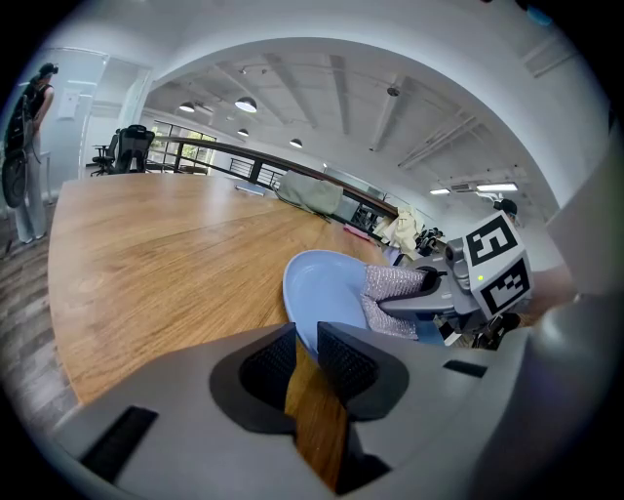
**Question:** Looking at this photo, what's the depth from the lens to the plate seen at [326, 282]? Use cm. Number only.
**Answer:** 22.4

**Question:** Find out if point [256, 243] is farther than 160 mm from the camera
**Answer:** yes

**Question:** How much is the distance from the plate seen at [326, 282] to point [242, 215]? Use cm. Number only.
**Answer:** 27.5

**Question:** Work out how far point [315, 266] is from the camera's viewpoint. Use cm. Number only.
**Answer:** 23.7

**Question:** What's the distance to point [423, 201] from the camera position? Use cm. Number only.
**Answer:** 459.0

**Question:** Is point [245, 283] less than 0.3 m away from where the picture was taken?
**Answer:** yes

